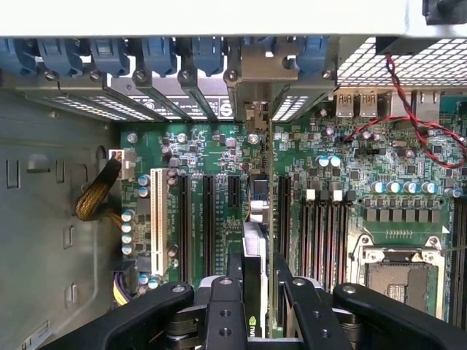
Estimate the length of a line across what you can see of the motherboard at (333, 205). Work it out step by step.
Physical size ≈ 27.9 cm
Opposite edges: (122, 188), (458, 216)
Apparent size = √((458 − 122)² + (216 − 188)²) = 337 px
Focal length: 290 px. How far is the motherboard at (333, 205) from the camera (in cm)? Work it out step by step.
Distance = focal length × physical size ÷ apparent size = 290 × 27.9 ÷ 337 = 24.0 cm
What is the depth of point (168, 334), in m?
0.097
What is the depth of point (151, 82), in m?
0.129
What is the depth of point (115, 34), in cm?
8.4
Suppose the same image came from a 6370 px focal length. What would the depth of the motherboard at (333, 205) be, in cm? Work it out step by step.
Distance = focal length × physical size ÷ apparent size = 6370 × 27.9 ÷ 337 = 527.4 cm
